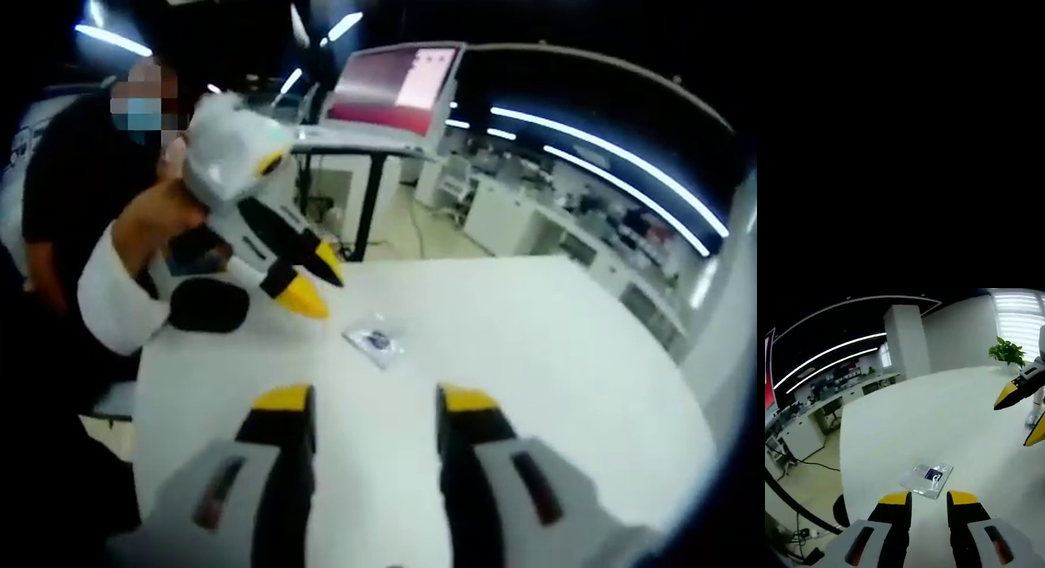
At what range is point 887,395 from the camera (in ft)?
2.271

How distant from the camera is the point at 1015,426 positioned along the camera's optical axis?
20.1 centimetres

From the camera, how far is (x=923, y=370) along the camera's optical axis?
8.913 feet

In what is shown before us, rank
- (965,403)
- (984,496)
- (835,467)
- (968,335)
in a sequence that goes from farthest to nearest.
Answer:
(968,335)
(835,467)
(965,403)
(984,496)

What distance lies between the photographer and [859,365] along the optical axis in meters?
4.429

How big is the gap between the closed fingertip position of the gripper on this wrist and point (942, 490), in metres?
0.049

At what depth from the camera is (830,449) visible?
1951mm

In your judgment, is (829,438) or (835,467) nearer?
(835,467)

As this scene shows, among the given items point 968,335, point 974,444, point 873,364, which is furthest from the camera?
point 873,364

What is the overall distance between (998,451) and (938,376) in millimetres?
886

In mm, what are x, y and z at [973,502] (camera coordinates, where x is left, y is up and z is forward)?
(-50, -58, 72)

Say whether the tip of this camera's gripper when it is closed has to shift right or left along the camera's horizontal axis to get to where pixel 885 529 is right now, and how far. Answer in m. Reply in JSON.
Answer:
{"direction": "left", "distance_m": 0.033}

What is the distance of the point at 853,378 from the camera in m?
4.524

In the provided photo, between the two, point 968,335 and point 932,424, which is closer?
point 932,424

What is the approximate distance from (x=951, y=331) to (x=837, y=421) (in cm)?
376.6

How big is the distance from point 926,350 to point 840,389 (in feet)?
10.600

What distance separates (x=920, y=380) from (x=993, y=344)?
2.193 m

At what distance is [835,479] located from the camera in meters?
1.296

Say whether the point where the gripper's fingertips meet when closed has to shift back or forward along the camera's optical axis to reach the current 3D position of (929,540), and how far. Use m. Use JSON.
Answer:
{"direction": "back", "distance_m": 0.026}

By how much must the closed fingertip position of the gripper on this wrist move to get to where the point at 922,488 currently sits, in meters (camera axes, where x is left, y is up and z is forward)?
(-0.003, -0.028, 0.040)

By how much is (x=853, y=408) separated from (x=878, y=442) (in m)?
0.476

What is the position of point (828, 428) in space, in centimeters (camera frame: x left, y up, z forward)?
(194.1, 0.9, 267.0)

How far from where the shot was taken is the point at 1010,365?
0.679 meters

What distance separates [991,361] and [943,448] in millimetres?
2757

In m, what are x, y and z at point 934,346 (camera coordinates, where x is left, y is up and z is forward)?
(-0.750, 2.431, 3.015)

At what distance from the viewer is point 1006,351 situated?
635 mm

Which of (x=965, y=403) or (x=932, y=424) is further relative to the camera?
(x=965, y=403)
